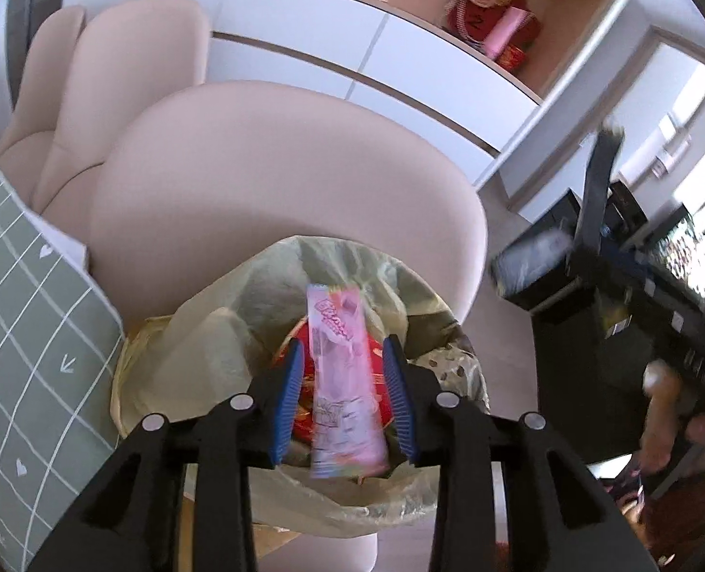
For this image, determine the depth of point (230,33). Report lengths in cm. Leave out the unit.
49.7
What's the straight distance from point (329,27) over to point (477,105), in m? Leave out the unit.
0.398
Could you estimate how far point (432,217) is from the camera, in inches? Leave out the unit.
9.6
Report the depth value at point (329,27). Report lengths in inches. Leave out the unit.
18.9
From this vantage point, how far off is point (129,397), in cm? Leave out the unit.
15.0
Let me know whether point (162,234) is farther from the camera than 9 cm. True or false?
true
